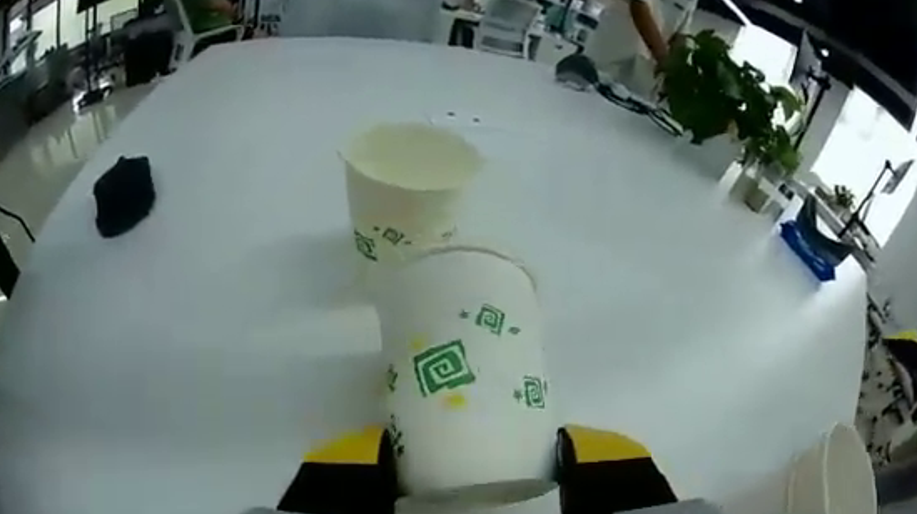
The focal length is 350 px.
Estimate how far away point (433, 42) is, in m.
0.837
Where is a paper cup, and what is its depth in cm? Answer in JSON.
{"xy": [473, 428], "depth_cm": 9.0}
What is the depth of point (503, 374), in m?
0.102
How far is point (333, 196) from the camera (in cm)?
26.6
